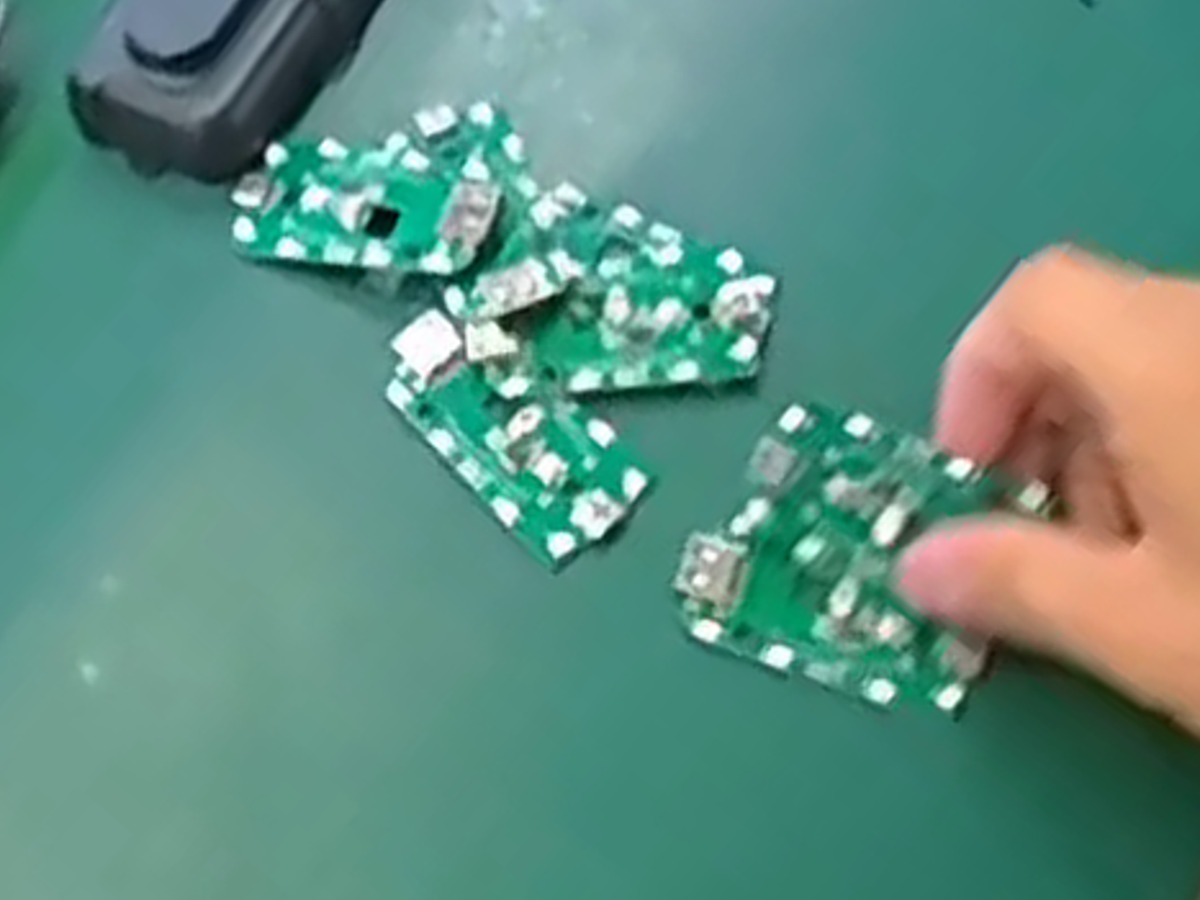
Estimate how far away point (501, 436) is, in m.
0.430
